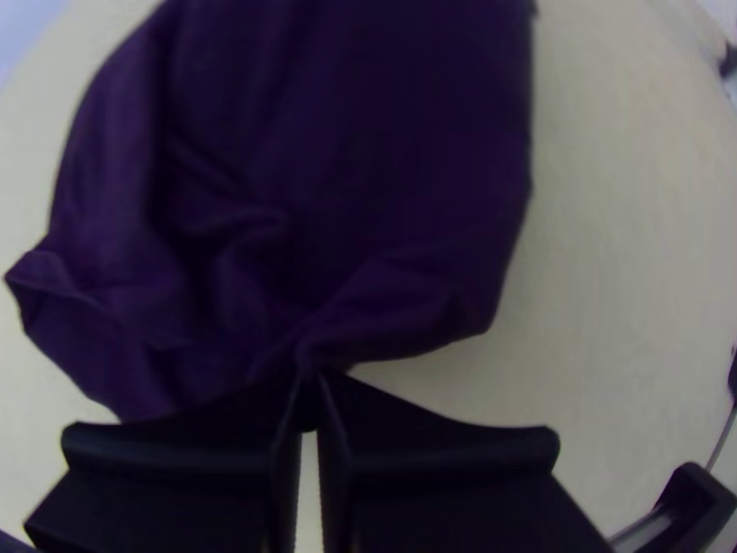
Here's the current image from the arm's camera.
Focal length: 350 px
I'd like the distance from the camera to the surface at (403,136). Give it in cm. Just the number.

15.8

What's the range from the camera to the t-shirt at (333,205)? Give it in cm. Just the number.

15.4

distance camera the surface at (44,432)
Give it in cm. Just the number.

14.3

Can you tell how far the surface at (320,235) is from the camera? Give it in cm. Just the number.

15.4

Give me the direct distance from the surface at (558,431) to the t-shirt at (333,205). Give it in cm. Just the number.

16.2

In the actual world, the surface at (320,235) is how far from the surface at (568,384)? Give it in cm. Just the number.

14.6

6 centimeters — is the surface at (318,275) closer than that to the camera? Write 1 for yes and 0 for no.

0

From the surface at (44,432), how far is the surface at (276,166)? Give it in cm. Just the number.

23.3

